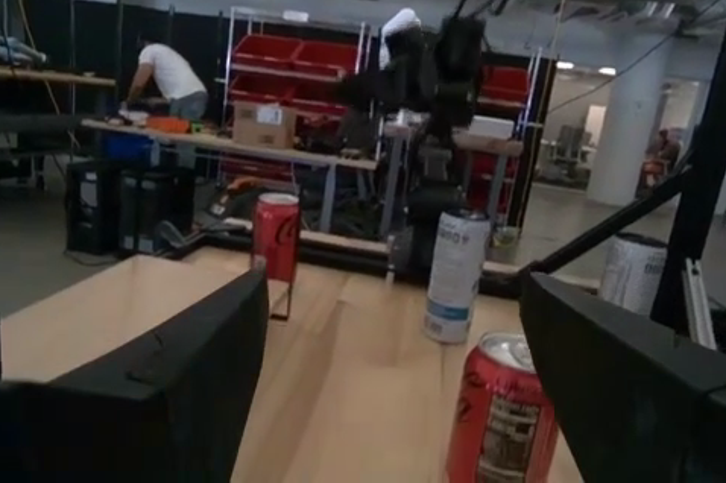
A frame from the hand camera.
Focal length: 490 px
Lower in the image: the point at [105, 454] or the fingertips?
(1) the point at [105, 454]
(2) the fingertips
1
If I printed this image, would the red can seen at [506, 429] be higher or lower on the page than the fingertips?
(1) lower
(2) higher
1
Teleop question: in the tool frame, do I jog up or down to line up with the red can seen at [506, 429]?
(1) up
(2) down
2
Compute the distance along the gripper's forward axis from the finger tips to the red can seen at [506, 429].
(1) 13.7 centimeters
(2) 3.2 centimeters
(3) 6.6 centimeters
1
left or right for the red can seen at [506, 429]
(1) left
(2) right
2
